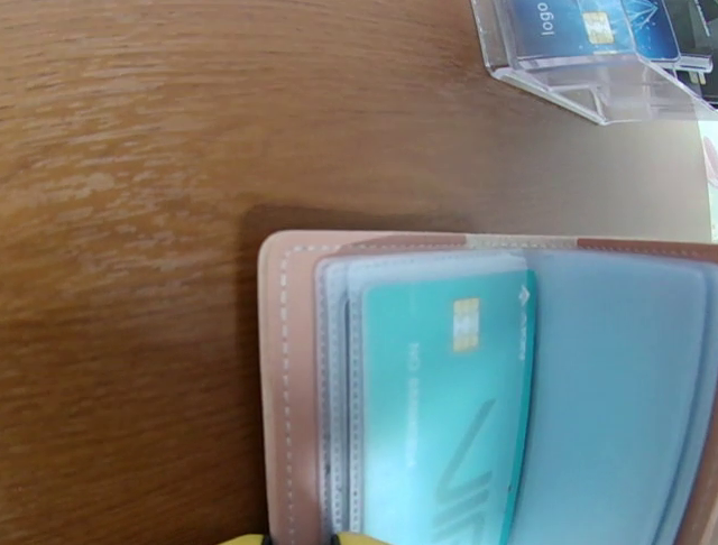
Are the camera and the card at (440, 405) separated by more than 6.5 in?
no
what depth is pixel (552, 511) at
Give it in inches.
roughly 3.9 in
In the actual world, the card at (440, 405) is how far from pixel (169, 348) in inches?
roughly 2.2 in
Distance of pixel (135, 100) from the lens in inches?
roughly 2.7 in
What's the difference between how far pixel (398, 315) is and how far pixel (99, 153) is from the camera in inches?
roughly 0.9 in
